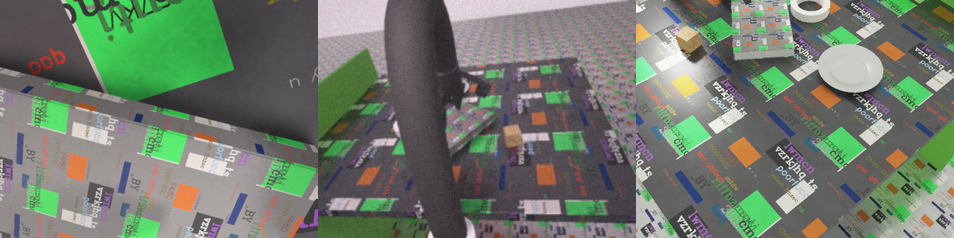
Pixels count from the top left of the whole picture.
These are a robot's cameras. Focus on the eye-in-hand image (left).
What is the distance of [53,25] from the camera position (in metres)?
0.184

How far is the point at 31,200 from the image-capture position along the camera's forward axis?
8.24 inches

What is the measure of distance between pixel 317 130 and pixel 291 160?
0.098 ft

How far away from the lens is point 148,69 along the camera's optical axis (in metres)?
0.190

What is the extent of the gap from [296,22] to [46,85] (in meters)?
0.136

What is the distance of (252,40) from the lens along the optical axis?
0.178 meters

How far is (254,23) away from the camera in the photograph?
0.174 metres

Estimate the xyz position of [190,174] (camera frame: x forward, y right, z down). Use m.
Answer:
(0.187, 0.016, 0.030)

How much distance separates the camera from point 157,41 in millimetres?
183

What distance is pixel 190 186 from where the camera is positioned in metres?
0.190

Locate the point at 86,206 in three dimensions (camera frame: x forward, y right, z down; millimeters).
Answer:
(206, -45, 54)

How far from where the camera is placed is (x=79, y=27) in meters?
0.183
